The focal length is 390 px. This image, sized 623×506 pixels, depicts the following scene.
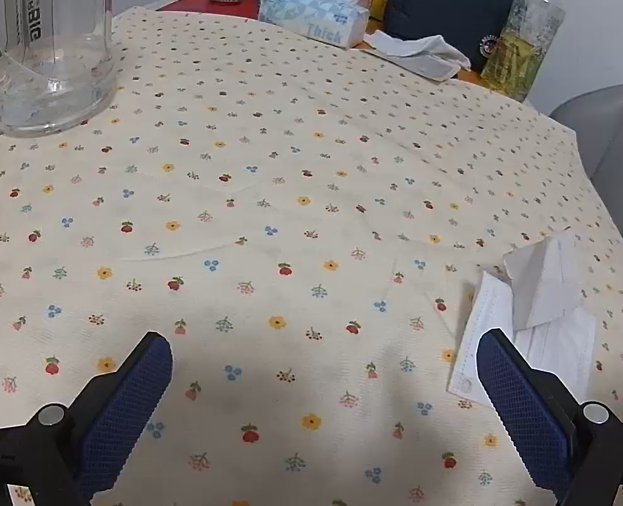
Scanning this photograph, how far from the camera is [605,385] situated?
0.187m

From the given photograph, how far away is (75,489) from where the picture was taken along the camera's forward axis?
0.155ft

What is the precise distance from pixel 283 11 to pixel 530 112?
38.3 cm

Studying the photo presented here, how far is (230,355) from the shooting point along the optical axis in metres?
0.161

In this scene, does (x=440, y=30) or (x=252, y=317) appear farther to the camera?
(x=440, y=30)

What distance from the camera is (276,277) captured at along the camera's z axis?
195mm

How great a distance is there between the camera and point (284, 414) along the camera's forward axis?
0.148 m

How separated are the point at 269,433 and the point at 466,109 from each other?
42.8 cm

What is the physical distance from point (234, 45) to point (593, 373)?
1.538 ft

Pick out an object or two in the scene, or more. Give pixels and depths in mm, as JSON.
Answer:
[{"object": "mask", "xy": [555, 349], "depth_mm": 190}, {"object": "paper", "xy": [545, 280], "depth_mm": 176}, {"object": "tissue box", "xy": [317, 8], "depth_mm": 427}, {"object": "crumpled tissue", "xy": [420, 55], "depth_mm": 526}]

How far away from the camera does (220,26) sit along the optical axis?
0.434 m

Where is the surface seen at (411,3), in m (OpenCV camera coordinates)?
(0.163, -0.405, 0.518)

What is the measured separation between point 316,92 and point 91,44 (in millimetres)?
214

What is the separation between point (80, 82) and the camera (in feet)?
0.752

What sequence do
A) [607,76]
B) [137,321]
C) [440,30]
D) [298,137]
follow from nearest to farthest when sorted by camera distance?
[137,321], [298,137], [440,30], [607,76]

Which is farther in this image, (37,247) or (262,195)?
(262,195)

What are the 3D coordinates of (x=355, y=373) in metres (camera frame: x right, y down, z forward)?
(0.020, 0.055, 0.168)

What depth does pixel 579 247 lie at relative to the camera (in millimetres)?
284
